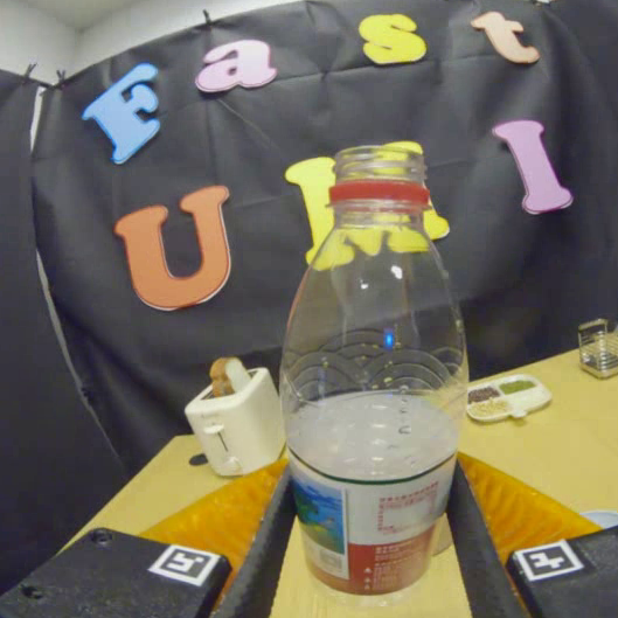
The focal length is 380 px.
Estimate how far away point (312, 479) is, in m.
0.107
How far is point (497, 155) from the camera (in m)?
0.876
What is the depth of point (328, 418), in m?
0.104
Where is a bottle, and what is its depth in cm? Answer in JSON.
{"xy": [373, 383], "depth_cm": 10.3}
